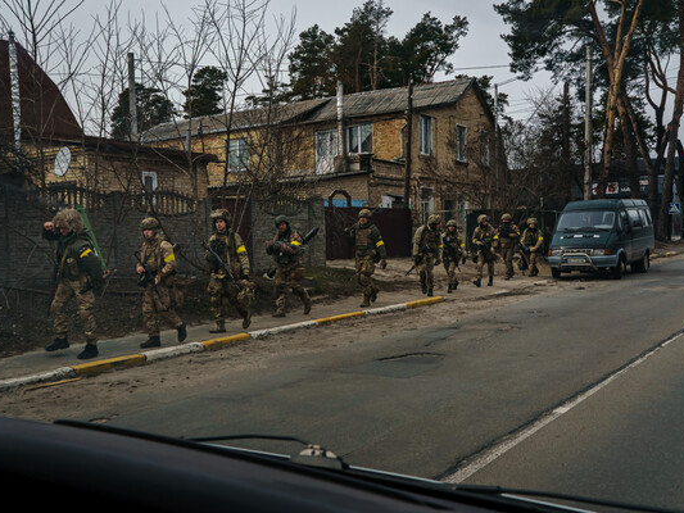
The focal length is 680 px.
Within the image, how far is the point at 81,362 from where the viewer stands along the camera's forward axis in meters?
8.65

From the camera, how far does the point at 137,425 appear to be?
562 centimetres

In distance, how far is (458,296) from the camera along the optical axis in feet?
52.8

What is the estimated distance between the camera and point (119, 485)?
4.70 feet

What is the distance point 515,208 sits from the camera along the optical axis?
2549 cm

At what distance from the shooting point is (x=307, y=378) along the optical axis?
729 cm

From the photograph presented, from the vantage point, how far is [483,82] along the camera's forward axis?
5434 cm

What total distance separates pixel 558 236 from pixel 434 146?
13542 millimetres

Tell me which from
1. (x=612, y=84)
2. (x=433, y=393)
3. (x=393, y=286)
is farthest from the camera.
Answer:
(x=612, y=84)

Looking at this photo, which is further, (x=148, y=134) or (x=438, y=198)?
(x=438, y=198)

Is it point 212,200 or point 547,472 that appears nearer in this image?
point 547,472

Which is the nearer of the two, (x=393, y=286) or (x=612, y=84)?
(x=393, y=286)

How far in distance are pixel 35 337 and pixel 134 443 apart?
30.6ft

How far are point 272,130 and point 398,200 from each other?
52.4 ft

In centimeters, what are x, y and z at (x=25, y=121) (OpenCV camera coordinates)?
(-589, -252, 1261)

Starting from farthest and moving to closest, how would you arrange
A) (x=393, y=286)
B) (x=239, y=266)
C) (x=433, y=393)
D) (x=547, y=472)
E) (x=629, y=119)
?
(x=629, y=119), (x=393, y=286), (x=239, y=266), (x=433, y=393), (x=547, y=472)

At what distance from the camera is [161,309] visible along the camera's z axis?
9679mm

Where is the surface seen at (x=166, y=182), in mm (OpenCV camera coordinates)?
(-5942, -2495, 22896)

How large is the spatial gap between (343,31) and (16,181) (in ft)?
147

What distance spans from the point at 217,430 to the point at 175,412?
0.83 meters

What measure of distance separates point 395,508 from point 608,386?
19.2ft

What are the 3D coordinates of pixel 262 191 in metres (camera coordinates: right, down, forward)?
(-1.84, -1.50, 15.61)

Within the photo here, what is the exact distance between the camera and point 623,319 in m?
11.1
